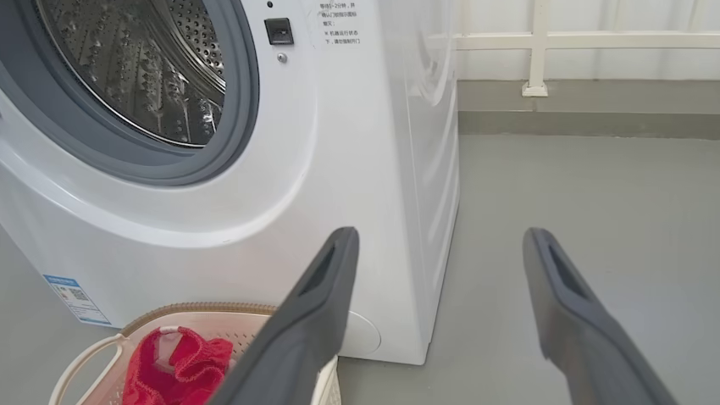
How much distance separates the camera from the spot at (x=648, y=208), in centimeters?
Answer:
73.2 centimeters
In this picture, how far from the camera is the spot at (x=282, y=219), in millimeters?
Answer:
448 millimeters
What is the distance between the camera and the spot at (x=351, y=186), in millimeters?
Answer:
394 millimeters
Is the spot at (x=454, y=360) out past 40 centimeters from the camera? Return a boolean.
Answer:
True
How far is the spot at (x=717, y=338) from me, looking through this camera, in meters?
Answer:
0.487 meters
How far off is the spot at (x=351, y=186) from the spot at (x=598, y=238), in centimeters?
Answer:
53.3 centimeters
